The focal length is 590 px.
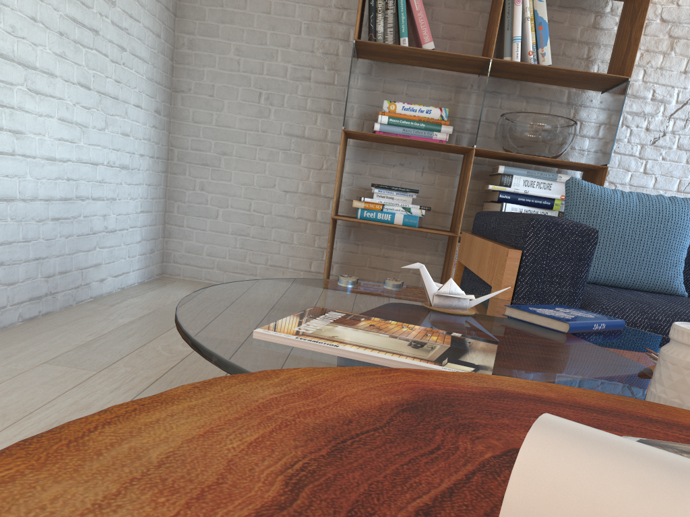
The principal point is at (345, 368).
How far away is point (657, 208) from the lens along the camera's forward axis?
2.23m

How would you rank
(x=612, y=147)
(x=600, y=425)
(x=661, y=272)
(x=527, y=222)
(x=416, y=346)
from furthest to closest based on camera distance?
1. (x=612, y=147)
2. (x=661, y=272)
3. (x=527, y=222)
4. (x=416, y=346)
5. (x=600, y=425)

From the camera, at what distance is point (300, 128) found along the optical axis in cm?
330

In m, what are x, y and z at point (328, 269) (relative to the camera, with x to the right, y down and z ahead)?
(-0.09, -0.55, 3.26)

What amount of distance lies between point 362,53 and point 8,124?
1.81m

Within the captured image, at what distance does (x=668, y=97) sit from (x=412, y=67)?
138 cm

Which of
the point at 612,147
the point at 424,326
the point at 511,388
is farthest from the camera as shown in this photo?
the point at 612,147

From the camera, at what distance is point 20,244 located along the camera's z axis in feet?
6.89

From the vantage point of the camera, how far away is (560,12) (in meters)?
3.07

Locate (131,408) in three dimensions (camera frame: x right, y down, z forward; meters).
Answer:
(-0.15, 0.03, 0.42)

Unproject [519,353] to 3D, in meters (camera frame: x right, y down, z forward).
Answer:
(0.28, -0.02, 0.94)

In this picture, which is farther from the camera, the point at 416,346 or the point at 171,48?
the point at 171,48

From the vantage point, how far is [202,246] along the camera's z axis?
3515mm

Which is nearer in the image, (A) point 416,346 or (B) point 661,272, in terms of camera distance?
(A) point 416,346

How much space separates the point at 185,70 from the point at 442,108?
1.45m

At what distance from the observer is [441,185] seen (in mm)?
3335

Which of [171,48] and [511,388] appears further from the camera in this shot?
[171,48]

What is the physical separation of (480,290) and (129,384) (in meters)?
1.23

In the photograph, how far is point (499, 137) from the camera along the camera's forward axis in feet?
9.96

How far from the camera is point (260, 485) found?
0.34m

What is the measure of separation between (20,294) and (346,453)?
7.00ft

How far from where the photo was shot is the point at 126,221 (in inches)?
116

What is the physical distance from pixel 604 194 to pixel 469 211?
1177 millimetres
